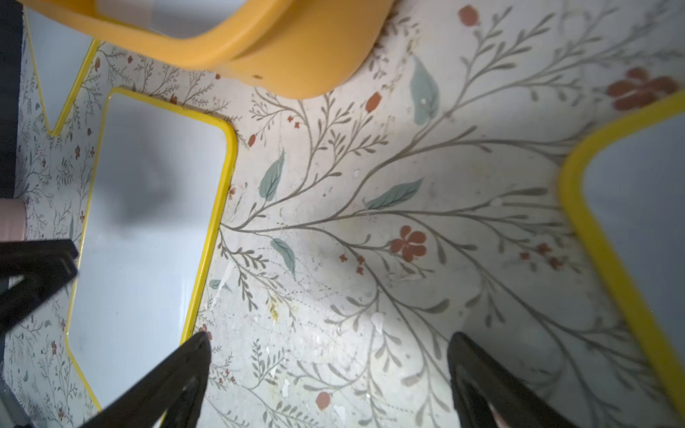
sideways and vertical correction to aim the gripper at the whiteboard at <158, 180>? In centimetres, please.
Jog 15.7 cm to the left and 1.4 cm up.
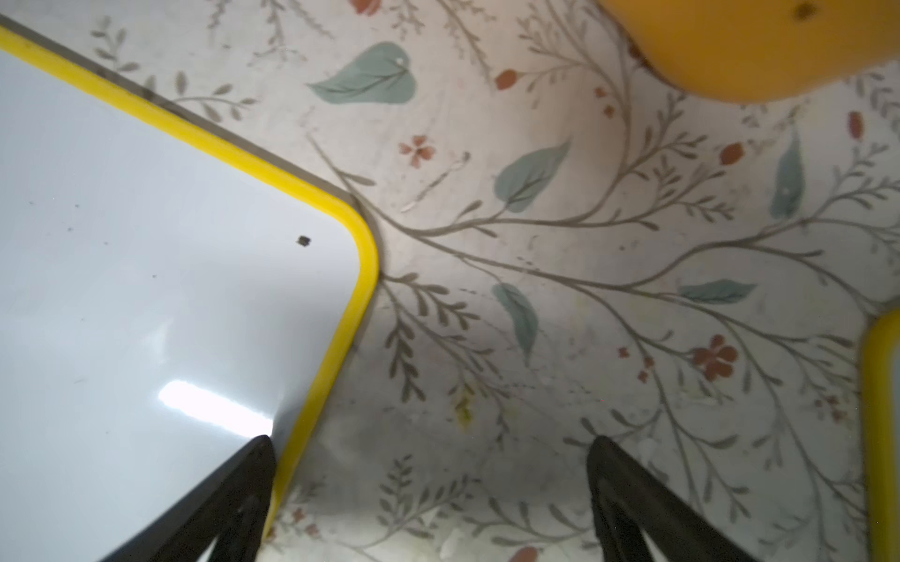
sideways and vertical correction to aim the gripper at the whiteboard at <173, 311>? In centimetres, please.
Jog 8.3 cm to the left and 3.4 cm up.
